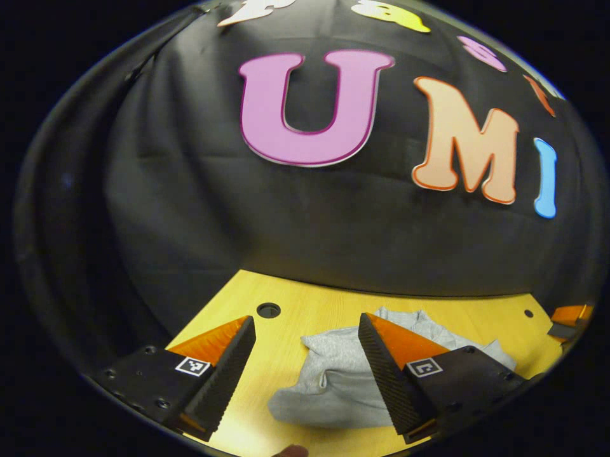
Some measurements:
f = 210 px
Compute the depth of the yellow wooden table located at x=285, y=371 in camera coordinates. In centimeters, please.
approx. 25.5 centimeters
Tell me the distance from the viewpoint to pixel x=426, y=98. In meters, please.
approx. 0.271 meters
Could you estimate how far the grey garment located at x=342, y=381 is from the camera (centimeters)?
approx. 21.8 centimeters
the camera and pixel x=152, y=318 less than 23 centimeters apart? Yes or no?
no
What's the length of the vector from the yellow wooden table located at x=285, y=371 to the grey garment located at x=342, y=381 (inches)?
approx. 3.8 inches
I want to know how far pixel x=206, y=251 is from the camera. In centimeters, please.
approx. 48.7 centimeters
